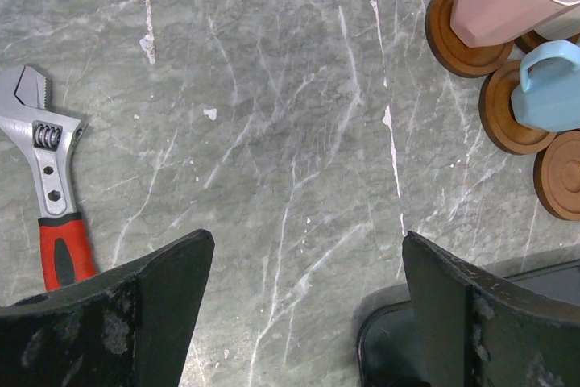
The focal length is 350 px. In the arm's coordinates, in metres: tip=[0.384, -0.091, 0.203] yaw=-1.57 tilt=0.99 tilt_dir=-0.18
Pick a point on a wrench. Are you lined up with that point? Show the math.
Wrench: at (47, 161)
Where the gripper would land if it went straight down: (260, 228)
Error right in the image ≈ -0.173 m
Error up in the image ≈ 0.052 m
Image right, in the arm's axes = (cos(yaw), sin(yaw)) = (cos(-1.57), sin(-1.57)) = (0.001, -1.000)
Image up, in the arm's axes = (-sin(yaw), cos(yaw)) = (1.000, 0.001)
Move = error right · image right + error up · image up = -0.173 · (0.001, -1.000) + 0.052 · (1.000, 0.001) = (0.052, 0.173) m
New position = tip + move = (0.384, -0.091) + (0.052, 0.173) = (0.436, 0.082) m
Distance to move = √(0.052² + 0.173²) = 0.181 m
Lined up (within 0.02 m)? 0.181 ≥ 0.02, so no
